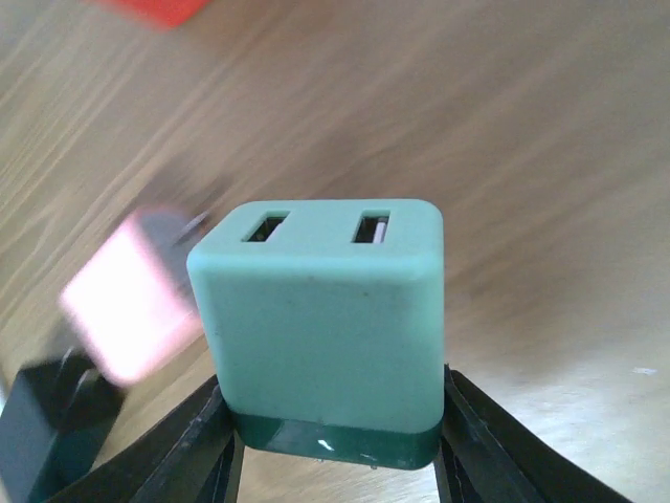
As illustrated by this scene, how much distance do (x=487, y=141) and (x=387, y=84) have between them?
0.032 meters

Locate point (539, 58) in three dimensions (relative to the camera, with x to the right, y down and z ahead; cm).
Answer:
(5.1, -4.9, 10.2)

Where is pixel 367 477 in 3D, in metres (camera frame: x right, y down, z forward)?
(0.011, 0.075, 0.136)

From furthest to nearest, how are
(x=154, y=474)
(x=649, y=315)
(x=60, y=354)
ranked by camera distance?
(x=60, y=354) > (x=649, y=315) > (x=154, y=474)

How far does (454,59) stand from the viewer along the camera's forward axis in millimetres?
109

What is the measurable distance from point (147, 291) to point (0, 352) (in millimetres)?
135

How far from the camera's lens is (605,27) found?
97 mm

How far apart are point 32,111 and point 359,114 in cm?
14.0

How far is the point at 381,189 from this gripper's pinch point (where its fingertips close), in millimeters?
59

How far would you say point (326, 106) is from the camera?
123 millimetres

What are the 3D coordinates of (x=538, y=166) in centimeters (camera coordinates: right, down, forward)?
(5.2, -2.3, 10.6)

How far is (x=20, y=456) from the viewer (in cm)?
15.4

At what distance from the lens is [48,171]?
0.168 m

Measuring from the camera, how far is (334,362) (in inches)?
2.59

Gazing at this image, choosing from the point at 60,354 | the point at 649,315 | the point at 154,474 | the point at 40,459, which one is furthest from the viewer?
the point at 60,354

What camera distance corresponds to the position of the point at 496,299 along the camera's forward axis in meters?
0.114

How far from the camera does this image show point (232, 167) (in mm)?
137

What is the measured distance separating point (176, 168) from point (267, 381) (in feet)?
0.333

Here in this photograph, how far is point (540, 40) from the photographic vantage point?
0.102 metres

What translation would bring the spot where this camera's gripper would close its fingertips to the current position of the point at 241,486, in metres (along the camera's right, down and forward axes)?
(-0.037, 0.057, 0.060)

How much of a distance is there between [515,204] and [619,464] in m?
0.075

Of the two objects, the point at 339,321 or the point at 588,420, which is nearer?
the point at 339,321

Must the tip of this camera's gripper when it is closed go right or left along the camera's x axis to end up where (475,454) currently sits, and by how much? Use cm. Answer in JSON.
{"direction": "right", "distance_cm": 2.2}

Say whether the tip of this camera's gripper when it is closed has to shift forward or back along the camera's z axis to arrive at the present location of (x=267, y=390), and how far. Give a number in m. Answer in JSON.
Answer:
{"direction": "back", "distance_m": 0.024}

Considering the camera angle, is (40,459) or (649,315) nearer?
(649,315)

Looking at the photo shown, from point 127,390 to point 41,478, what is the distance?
3.9 cm

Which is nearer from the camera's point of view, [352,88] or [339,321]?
[339,321]
